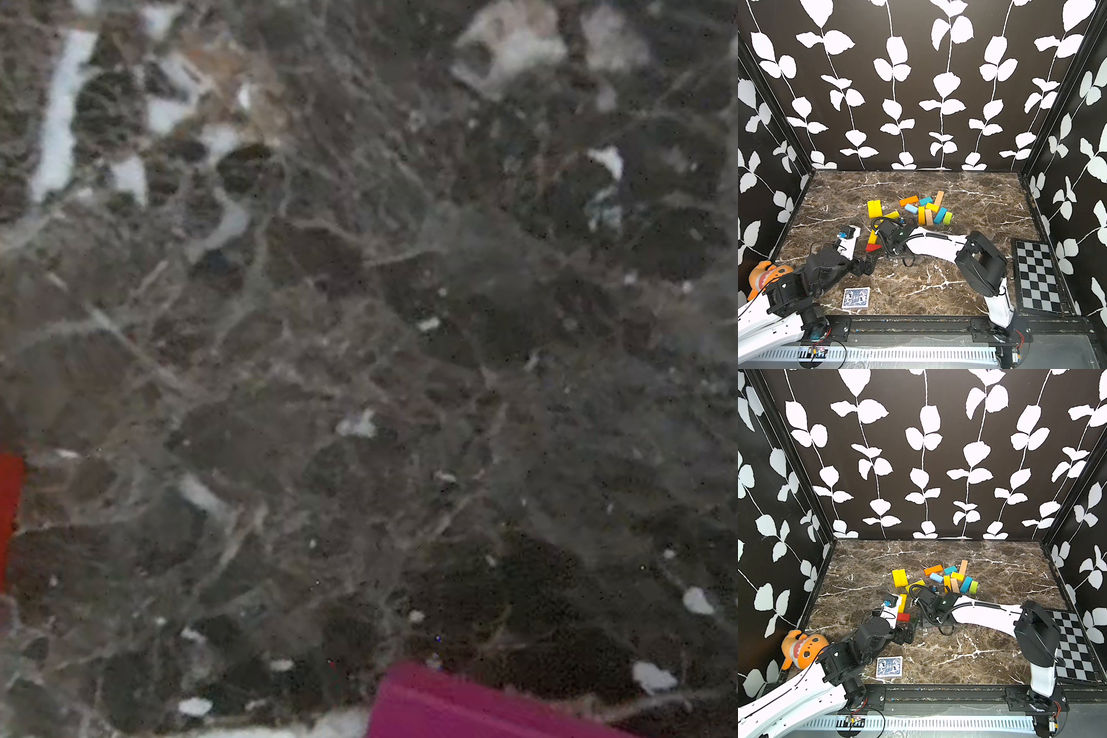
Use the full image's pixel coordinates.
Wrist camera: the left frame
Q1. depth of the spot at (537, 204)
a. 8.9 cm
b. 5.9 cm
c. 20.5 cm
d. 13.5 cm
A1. d

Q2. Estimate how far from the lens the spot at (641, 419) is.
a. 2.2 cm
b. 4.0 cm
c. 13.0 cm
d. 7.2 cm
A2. c

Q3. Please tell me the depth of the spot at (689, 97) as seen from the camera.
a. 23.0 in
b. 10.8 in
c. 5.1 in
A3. c

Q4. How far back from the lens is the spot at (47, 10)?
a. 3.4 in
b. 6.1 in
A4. b

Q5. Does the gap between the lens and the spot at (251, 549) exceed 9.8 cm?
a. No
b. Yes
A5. b

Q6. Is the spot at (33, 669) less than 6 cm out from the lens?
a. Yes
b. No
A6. b

